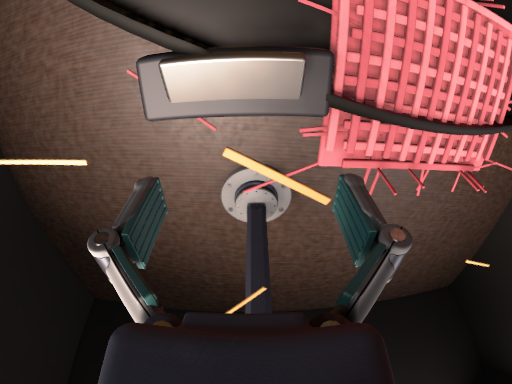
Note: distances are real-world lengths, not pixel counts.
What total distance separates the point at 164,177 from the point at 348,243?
1.26 meters

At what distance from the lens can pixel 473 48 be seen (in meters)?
0.21

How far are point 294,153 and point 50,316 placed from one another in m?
2.30

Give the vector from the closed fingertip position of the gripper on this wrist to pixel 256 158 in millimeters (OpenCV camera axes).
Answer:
(6, -161, 1060)

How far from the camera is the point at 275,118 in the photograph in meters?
1.07

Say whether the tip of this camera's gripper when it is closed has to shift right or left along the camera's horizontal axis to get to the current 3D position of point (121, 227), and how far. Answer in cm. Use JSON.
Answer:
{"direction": "left", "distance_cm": 5.5}

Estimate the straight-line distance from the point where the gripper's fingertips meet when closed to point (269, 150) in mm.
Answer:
1055

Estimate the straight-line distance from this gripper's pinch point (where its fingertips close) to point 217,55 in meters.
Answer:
0.16

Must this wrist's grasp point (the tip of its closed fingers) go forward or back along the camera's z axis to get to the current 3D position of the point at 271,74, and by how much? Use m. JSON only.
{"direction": "forward", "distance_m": 0.097}

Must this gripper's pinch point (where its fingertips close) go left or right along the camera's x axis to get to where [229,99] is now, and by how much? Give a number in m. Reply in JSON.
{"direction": "left", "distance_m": 0.025}

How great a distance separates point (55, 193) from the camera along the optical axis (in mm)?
1305

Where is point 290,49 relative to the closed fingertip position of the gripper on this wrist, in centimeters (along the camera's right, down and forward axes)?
(3.9, -14.8, 9.3)

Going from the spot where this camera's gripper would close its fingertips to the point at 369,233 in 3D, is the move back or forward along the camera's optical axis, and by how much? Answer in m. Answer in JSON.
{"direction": "back", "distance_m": 0.042}

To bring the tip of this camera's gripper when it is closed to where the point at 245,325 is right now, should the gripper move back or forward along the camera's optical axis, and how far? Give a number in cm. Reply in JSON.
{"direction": "back", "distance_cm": 8.0}

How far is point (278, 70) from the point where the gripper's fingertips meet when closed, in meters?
0.15

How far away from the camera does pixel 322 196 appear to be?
37.3 cm

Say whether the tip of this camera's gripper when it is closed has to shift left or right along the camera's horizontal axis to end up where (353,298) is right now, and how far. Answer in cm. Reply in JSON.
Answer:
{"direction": "right", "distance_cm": 3.6}

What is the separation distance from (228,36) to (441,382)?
109.54 inches

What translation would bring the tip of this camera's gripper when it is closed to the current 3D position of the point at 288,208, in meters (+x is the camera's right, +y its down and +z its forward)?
(0.185, 0.092, 1.254)

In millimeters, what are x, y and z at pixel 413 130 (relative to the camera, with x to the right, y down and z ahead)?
(216, -84, 290)
